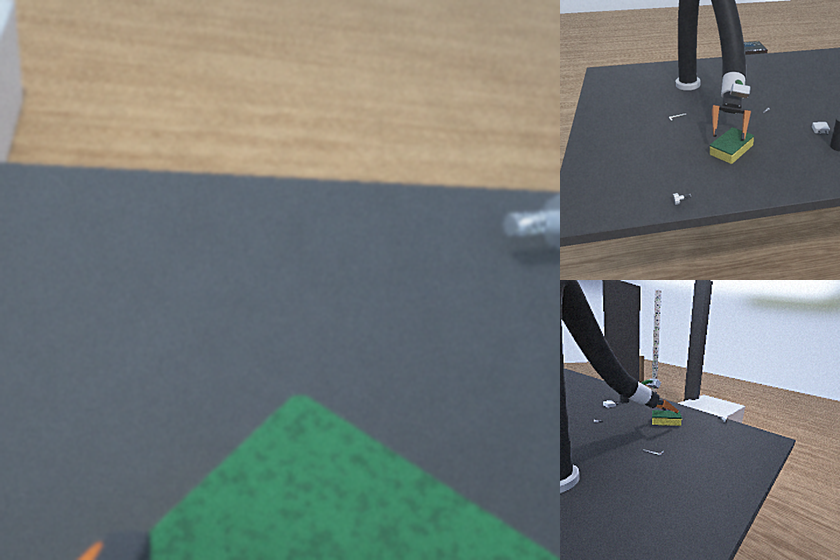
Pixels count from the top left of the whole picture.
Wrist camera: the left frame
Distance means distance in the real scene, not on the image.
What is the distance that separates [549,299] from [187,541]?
190 mm

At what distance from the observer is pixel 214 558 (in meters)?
0.113

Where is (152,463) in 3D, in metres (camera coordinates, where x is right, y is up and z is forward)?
(-0.032, -0.046, 0.166)

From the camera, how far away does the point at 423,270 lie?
0.838 feet

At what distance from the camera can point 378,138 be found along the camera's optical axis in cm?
188.9

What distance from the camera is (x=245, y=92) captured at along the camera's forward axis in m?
2.005

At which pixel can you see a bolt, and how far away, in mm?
(558,221), 275 mm

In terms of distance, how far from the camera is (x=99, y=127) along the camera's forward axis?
5.437ft

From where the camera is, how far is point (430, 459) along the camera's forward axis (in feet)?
0.591

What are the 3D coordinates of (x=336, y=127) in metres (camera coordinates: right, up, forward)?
(0.171, 0.451, 1.903)

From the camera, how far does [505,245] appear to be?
0.281m

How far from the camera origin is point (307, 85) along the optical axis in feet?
7.021
